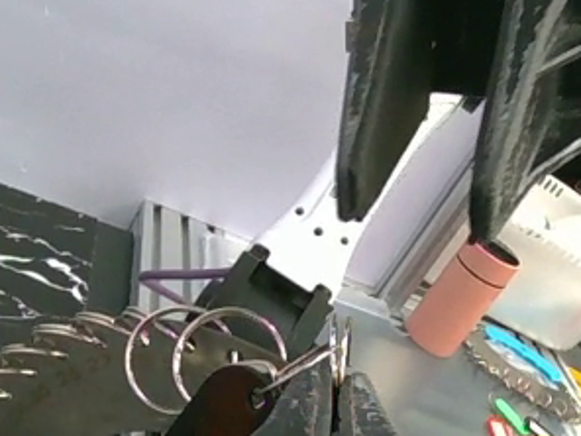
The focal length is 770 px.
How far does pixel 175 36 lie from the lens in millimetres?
717

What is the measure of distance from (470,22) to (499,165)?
77mm

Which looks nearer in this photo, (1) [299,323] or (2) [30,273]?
(1) [299,323]

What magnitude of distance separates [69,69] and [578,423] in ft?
2.208

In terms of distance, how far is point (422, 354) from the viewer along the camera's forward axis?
81.8 centimetres

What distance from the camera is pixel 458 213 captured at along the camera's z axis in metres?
0.823

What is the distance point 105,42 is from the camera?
711 mm

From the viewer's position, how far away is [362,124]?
0.497 feet

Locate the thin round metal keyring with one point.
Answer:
(181,344)

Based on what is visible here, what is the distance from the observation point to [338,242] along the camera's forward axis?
0.487 m

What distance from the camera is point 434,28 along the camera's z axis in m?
0.203

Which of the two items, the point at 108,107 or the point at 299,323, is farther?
the point at 108,107

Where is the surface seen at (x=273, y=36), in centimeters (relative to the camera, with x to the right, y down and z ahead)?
(-1.4, -16.6, 72.7)

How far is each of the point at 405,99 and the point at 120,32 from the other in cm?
57.4

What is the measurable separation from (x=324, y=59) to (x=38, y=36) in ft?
0.842

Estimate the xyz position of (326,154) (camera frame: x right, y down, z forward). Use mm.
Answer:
(39, -64, 797)

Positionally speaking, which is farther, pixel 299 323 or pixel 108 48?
pixel 108 48

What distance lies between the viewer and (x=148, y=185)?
79.0cm
